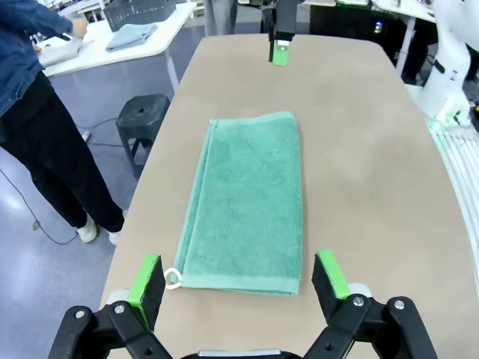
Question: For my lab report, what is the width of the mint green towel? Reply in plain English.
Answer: The real-world width of the mint green towel is close to 18.3 cm.

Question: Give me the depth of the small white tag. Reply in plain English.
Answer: The camera sees the small white tag at a depth of 36.3 cm.

